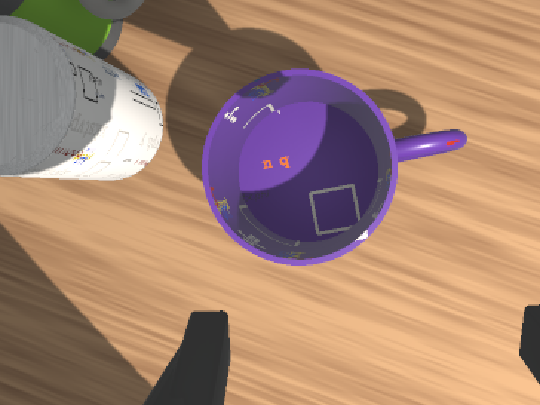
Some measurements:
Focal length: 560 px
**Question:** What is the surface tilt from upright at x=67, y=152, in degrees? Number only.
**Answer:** 0

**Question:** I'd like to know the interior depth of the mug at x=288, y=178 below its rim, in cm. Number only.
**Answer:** 7.3

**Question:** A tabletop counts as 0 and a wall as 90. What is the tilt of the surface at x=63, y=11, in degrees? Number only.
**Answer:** 90

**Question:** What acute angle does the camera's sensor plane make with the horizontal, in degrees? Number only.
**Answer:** 7

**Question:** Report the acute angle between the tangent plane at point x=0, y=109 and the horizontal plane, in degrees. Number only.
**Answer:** 0

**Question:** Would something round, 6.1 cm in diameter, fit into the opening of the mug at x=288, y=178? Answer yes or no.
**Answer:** yes

